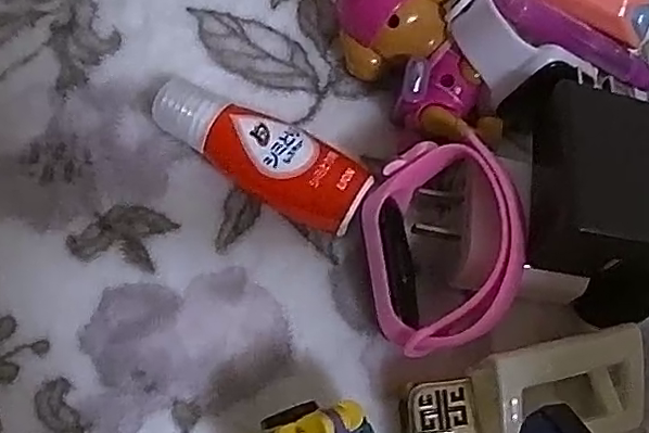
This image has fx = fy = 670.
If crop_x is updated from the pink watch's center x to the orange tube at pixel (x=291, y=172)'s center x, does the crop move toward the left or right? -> left
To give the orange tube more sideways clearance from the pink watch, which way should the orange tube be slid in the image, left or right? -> left
